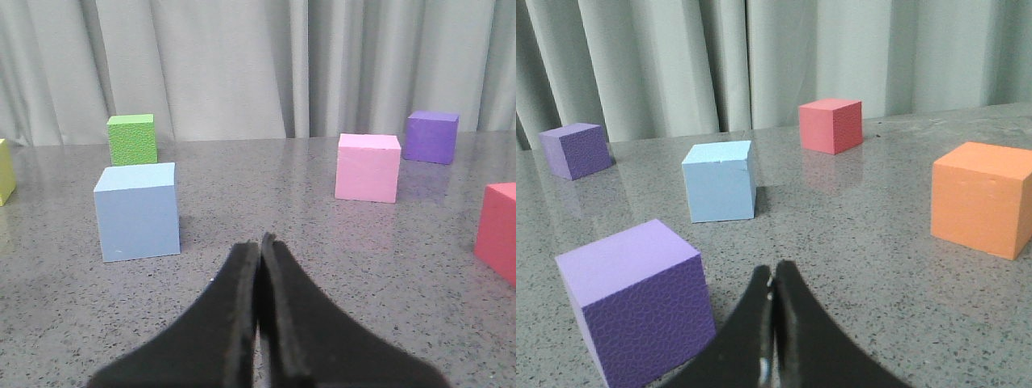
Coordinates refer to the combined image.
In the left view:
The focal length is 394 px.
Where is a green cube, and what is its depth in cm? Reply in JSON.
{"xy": [132, 139], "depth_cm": 54.7}
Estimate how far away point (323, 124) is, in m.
0.730
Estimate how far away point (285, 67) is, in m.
0.686
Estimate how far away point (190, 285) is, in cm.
28.6
